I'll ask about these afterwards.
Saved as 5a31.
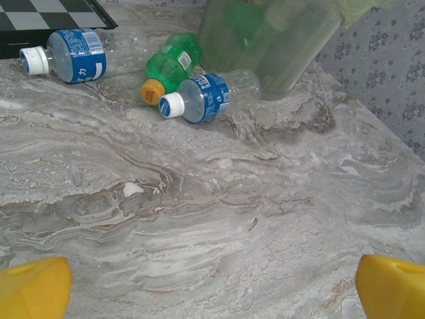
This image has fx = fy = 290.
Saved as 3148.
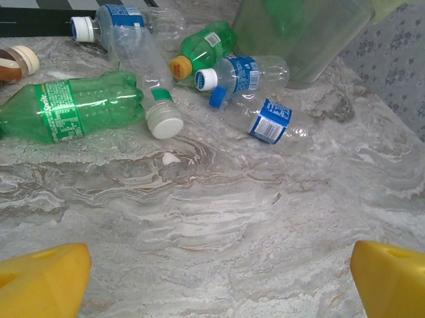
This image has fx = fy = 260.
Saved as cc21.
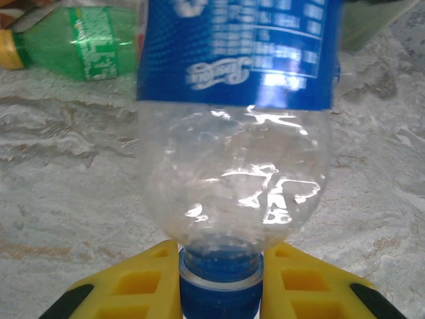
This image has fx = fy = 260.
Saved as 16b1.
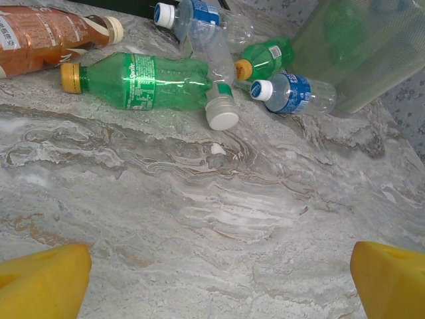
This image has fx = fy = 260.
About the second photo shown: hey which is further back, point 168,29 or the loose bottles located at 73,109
point 168,29
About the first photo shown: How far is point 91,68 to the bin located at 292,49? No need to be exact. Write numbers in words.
twenty-nine centimetres
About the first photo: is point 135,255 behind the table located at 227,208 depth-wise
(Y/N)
N
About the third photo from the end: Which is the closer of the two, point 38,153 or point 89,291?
point 89,291
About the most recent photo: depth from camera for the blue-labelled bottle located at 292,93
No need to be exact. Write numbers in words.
forty centimetres
